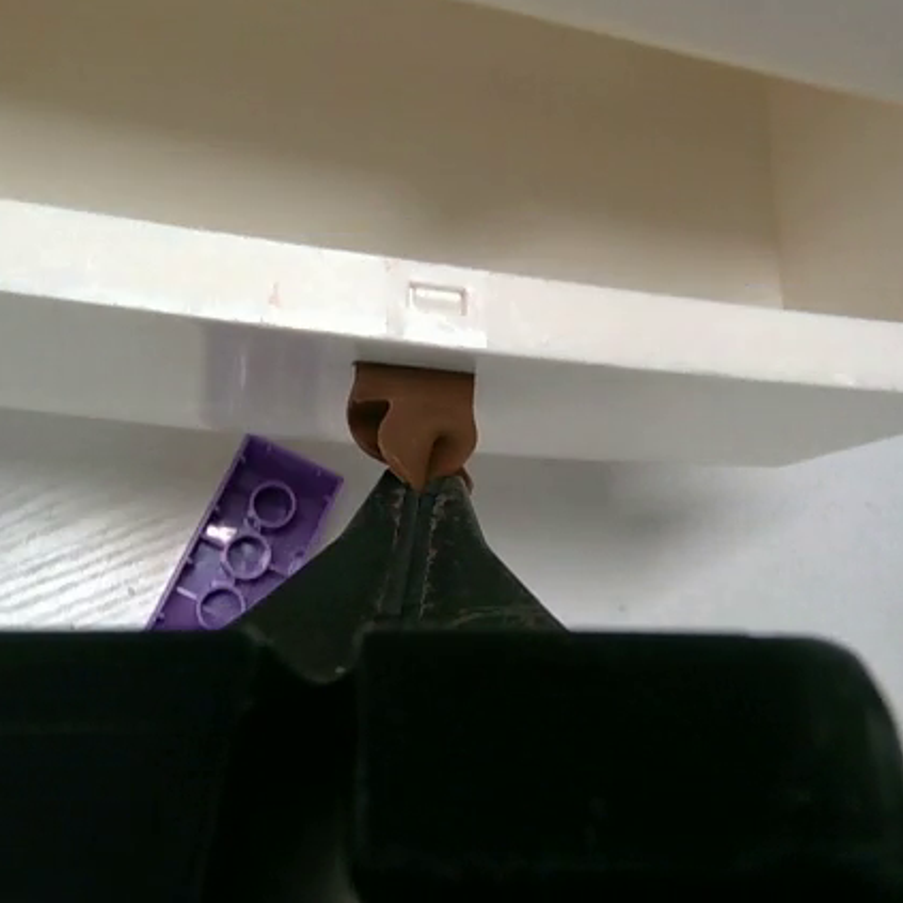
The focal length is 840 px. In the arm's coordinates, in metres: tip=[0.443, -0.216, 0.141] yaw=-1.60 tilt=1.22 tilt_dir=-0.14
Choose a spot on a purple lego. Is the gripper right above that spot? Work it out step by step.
Purple lego: at (244, 532)
Where the gripper would land: (323, 569)
Gap right in the picture ≈ -0.026 m
Gap up in the picture ≈ 0.007 m
Picture right, in the arm's axes = (cos(yaw), sin(yaw)) = (cos(-1.60), sin(-1.60)) = (-0.029, -1.000)
Picture up, in the arm's axes = (-sin(yaw), cos(yaw)) = (1.000, -0.029)
Move = gap right × picture right + gap up × picture up = -0.026 × (-0.029, -1.000) + 0.007 × (1.000, -0.029) = (0.008, 0.026) m
Target = tip + move = (0.443, -0.216) + (0.008, 0.026) = (0.451, -0.190) m
Distance to move = √(0.008² + 0.026²) = 0.027 m
Lined up (within 0.02 m)? 0.027 ≥ 0.02, so no
